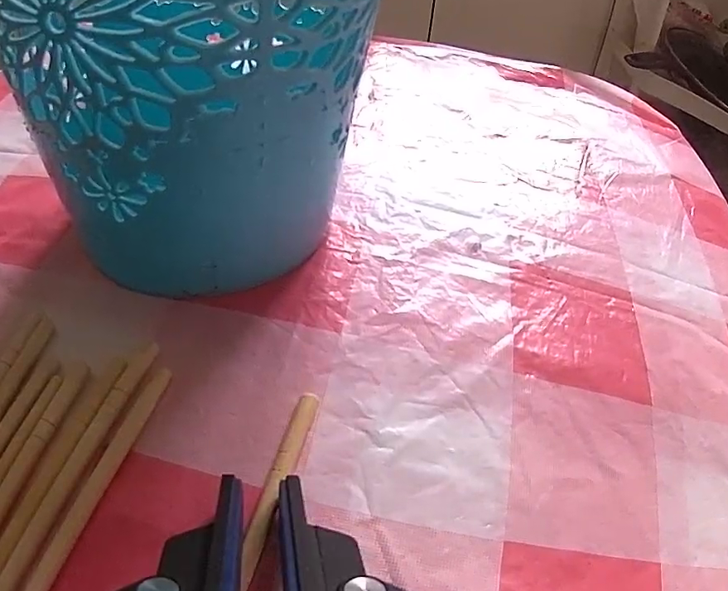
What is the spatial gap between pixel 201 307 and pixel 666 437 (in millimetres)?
168

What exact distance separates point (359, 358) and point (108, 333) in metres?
0.082

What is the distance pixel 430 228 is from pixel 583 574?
136 millimetres

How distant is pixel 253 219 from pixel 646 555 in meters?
0.157

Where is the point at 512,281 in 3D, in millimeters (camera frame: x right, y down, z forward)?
(57, -7, 188)

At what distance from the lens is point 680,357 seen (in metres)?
0.177

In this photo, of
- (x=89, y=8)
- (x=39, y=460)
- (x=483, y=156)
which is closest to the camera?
(x=89, y=8)

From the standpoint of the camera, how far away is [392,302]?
173 millimetres

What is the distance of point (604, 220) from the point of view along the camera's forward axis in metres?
0.225

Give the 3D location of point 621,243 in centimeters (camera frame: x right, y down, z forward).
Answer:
(12.2, -2.7, 21.6)

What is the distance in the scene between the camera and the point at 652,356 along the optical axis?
0.175 metres

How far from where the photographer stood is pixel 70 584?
9.6cm

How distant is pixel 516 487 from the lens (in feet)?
0.439

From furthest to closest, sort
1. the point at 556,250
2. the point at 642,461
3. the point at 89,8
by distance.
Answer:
the point at 556,250
the point at 642,461
the point at 89,8

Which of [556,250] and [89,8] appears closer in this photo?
[89,8]

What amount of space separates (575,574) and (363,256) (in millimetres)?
128

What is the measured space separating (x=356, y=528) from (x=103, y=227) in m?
0.115

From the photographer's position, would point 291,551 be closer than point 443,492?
Yes

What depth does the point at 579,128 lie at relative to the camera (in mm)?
282

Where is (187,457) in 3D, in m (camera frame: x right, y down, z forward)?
(-0.047, 0.044, 0.126)

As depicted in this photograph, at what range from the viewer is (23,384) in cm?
13.2

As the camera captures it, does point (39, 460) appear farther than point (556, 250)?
No

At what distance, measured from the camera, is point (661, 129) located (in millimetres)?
312
